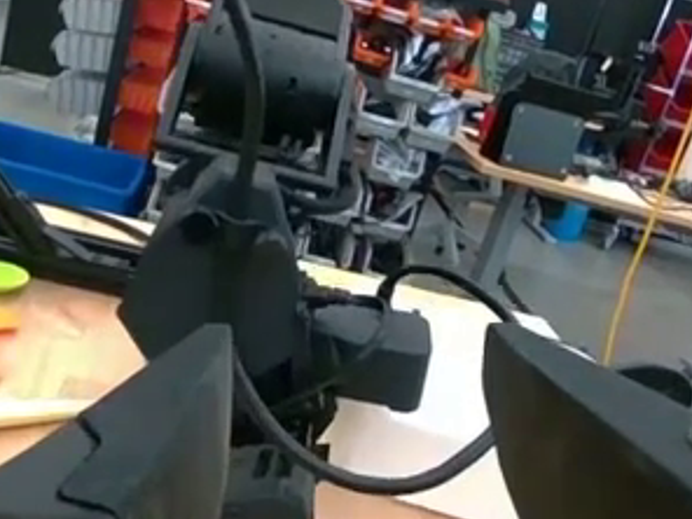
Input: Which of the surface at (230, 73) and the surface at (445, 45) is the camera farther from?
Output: The surface at (445, 45).
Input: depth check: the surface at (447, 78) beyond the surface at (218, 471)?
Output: Yes.
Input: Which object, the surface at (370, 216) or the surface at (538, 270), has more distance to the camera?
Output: The surface at (538, 270).
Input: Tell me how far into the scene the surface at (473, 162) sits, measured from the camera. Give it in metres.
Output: 2.22 m.
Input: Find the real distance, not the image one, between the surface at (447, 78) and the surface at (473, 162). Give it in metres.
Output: 0.26 m.
